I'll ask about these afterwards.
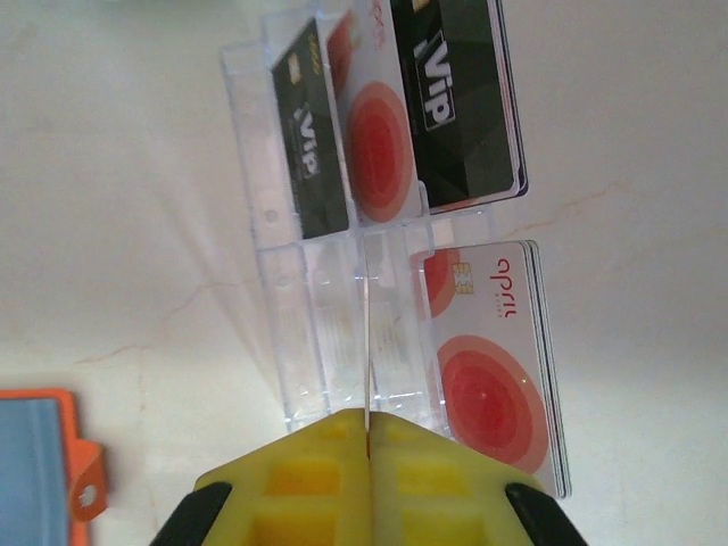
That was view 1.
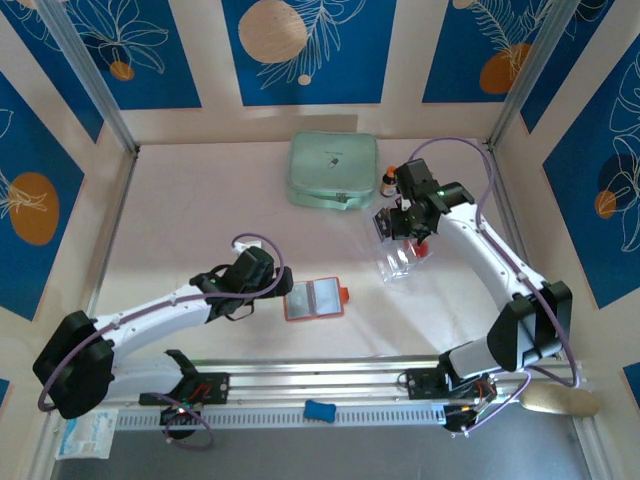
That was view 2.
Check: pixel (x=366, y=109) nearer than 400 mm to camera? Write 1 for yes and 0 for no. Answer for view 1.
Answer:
1
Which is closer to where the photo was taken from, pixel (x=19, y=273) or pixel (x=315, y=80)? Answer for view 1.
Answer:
pixel (x=315, y=80)
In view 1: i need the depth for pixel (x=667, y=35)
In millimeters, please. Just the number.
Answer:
245
